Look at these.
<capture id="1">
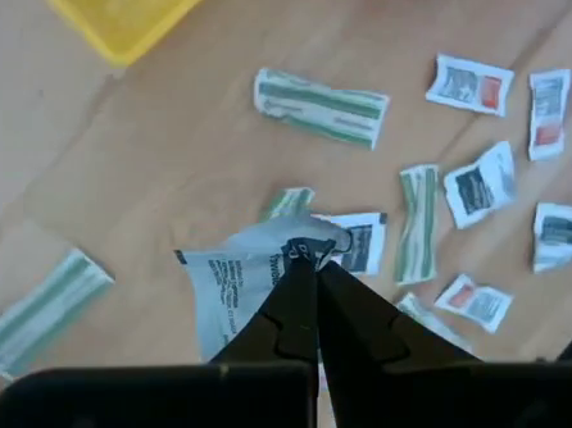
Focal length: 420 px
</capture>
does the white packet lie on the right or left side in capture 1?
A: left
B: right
B

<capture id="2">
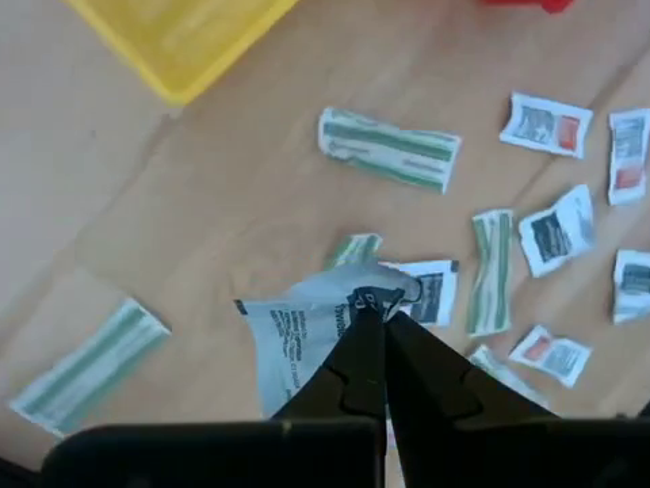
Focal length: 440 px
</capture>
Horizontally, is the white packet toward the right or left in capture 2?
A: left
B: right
B

